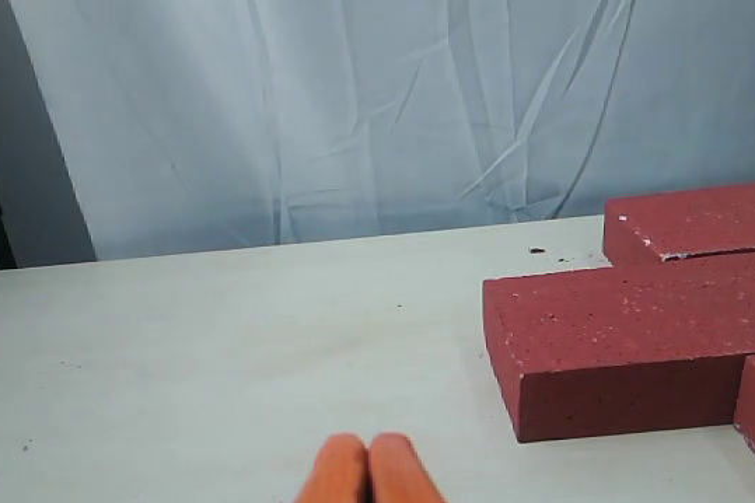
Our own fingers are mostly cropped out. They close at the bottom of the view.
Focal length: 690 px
With respect to the gripper tips, the lateral displacement of the red brick located at <640, 345> is 16.0 centimetres to the right.
Ignoring sideways offset, the red brick located at <640, 345> is ahead of the fingertips along the gripper's axis by 26.5 centimetres.
